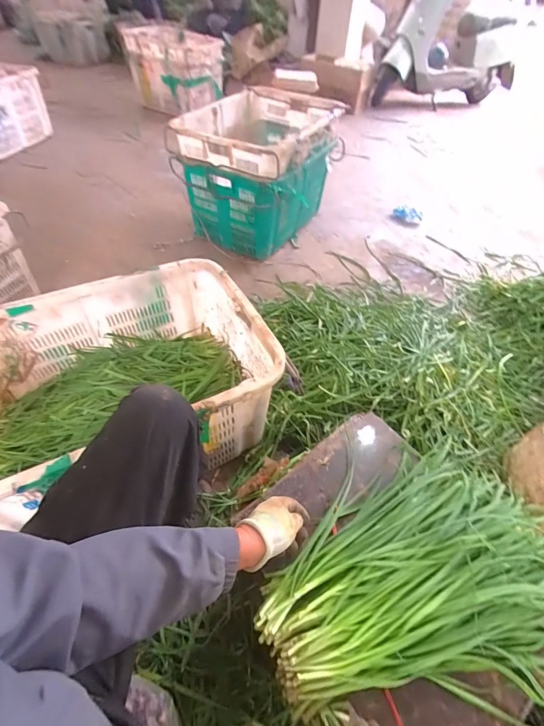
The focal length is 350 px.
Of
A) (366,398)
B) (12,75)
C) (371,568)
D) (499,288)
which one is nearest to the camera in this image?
(371,568)

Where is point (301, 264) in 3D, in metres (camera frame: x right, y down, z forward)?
(0.133, -0.449, 1.609)

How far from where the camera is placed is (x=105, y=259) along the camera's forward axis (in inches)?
67.97

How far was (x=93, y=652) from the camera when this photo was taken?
36.6cm

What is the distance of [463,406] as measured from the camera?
1.047 meters

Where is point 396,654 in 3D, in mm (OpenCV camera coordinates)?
(164, 382, 461)

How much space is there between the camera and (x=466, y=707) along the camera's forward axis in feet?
1.547

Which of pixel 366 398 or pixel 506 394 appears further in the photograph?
pixel 506 394

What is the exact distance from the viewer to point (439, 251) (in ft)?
5.847

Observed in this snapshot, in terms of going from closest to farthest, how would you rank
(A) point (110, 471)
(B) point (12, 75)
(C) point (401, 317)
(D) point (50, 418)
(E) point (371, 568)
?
(A) point (110, 471) < (E) point (371, 568) < (D) point (50, 418) < (C) point (401, 317) < (B) point (12, 75)

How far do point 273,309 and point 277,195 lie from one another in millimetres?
445

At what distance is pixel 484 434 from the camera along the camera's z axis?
101.7cm

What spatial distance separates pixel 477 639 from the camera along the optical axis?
1.588ft

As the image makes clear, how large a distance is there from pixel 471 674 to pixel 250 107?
234.2 cm

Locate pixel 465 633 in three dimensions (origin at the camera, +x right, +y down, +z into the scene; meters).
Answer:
(0.270, 0.376, 0.491)

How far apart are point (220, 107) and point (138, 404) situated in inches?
64.53

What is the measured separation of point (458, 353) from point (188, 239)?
1.305 metres

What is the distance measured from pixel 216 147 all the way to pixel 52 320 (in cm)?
90.3

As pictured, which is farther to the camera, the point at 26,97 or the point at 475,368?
the point at 26,97

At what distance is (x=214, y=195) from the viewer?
148.6 centimetres

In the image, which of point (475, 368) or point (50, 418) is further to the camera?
point (475, 368)

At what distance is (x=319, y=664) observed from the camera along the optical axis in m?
0.444

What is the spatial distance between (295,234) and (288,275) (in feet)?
1.296
